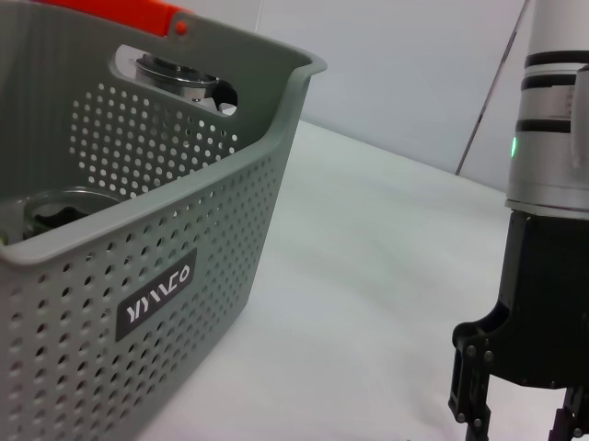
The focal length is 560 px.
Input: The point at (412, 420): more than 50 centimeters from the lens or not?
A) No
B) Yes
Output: A) No
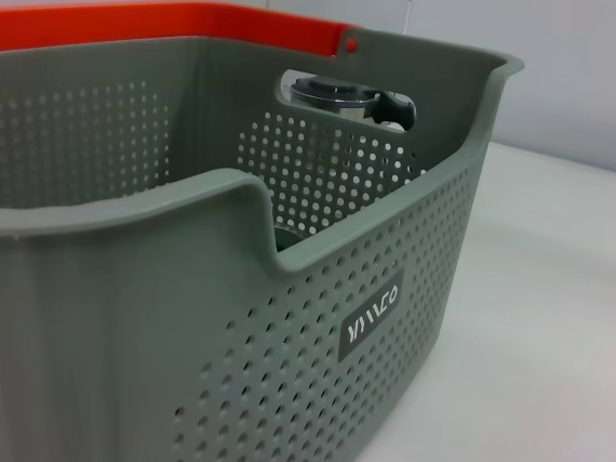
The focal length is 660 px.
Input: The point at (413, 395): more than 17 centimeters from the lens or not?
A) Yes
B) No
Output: A) Yes
